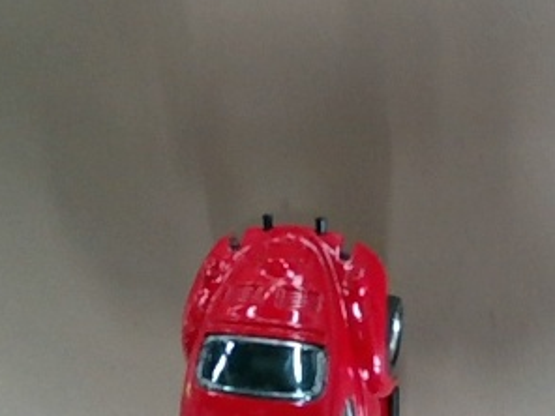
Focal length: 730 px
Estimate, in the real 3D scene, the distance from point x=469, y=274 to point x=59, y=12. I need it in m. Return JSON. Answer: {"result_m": 0.117}
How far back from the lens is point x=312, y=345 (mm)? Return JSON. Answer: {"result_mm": 135}
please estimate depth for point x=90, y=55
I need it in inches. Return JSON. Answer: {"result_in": 7.1}
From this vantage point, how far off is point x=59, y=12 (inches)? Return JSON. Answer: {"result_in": 7.1}
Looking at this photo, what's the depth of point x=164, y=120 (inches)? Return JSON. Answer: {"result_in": 7.1}
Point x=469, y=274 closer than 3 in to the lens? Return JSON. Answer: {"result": false}
